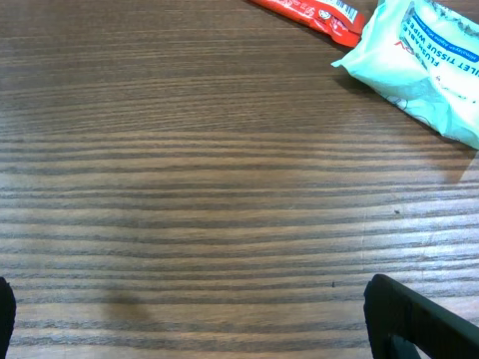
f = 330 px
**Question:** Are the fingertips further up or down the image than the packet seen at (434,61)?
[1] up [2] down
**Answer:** 2

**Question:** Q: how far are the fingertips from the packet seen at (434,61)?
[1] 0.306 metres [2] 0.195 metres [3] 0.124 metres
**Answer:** 2

